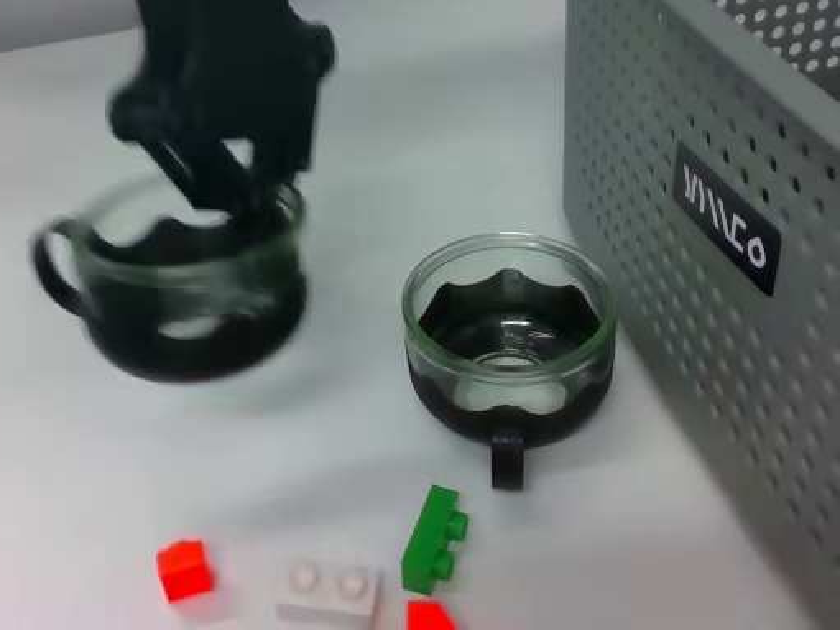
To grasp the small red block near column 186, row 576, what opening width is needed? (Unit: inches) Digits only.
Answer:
0.6
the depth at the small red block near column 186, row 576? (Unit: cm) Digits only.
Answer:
32.1
